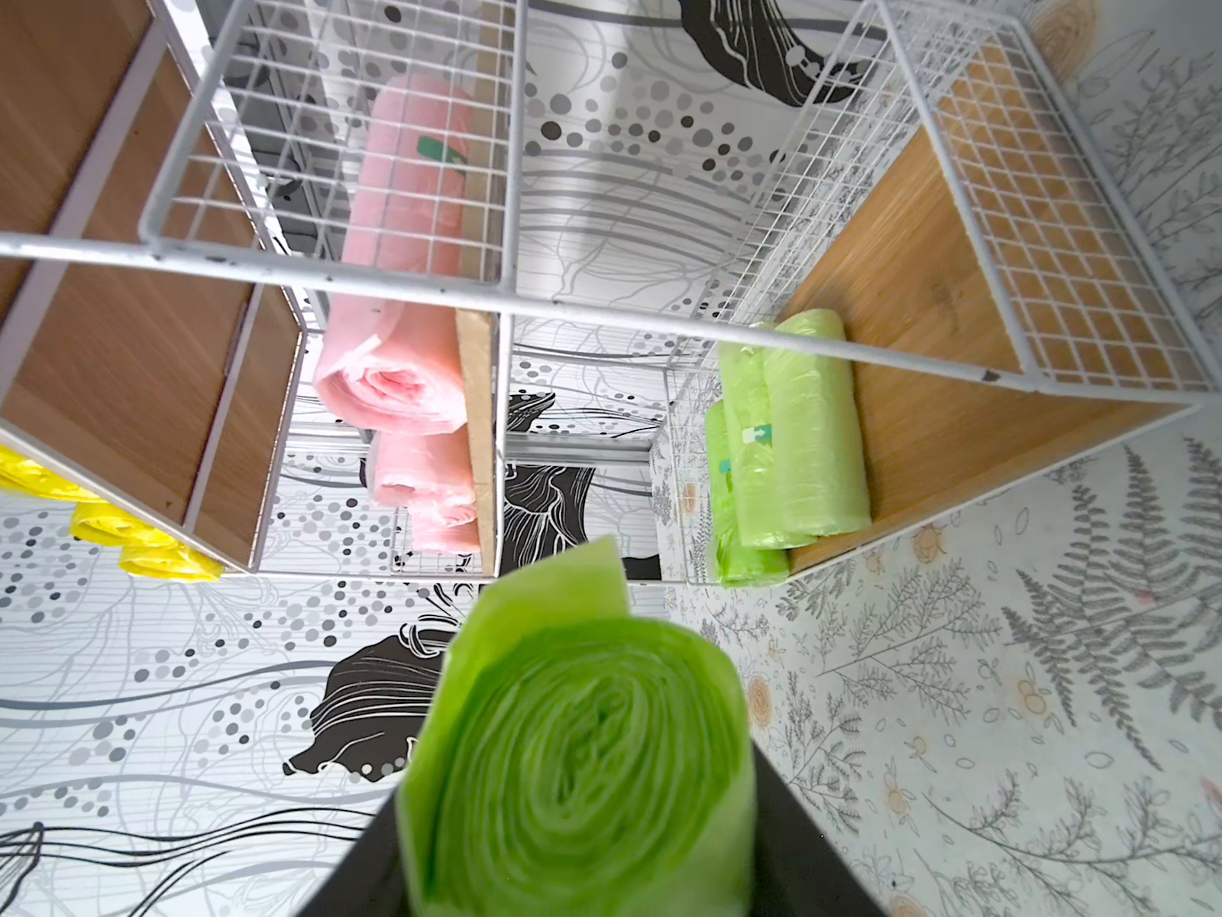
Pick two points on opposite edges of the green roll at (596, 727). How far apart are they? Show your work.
True size ~ 4.5 cm
Endpoints: (423, 727), (745, 727)
Size in pixels = 745 - 423 = 322 px
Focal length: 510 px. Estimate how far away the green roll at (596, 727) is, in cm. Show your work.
Depth = focal length * true size / size in pixels = 510 * 4.5 / 322 = 7.1 cm
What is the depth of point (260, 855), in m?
0.564
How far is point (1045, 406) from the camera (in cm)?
22.1
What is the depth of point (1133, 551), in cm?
20.0
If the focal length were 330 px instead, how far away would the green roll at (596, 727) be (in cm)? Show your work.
Depth = focal length * true size / size in pixels = 330 * 4.5 / 322 = 4.6 cm
